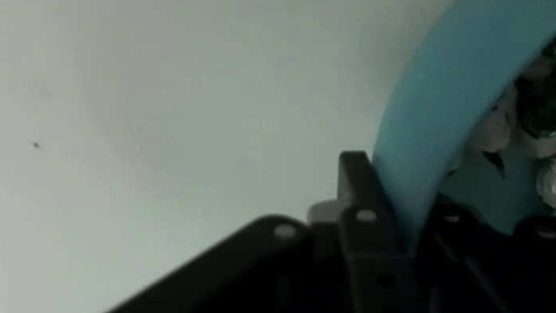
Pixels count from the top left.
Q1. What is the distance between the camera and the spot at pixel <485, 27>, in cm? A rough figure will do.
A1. It's about 13 cm away.

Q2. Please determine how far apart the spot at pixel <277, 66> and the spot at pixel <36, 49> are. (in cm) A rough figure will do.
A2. ~9 cm

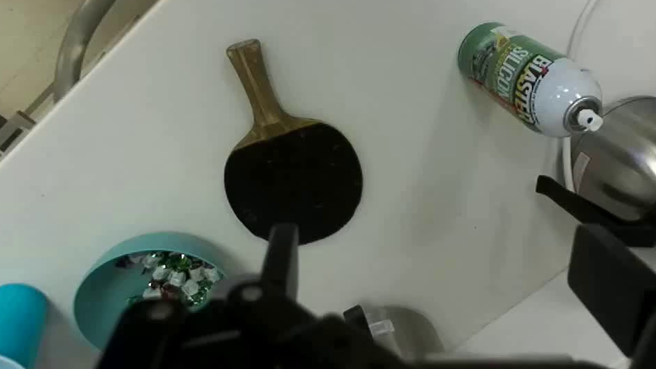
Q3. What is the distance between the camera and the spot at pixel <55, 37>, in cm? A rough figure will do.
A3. It's about 134 cm away.

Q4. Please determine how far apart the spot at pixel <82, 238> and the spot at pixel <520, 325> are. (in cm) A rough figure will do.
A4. ~63 cm

